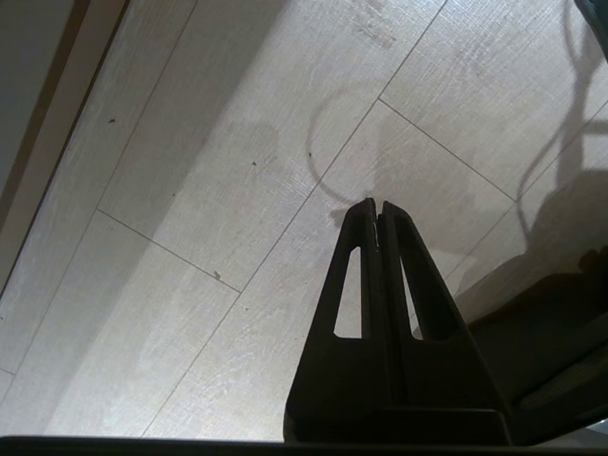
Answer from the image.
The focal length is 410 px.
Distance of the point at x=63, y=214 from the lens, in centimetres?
about 49.4 centimetres
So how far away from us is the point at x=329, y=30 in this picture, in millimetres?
about 390 millimetres
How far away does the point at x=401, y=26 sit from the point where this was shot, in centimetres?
about 38.2 centimetres
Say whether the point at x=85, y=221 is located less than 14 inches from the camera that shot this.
nope
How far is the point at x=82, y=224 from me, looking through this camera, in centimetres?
about 49.6 centimetres
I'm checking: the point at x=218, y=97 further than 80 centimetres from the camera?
nope
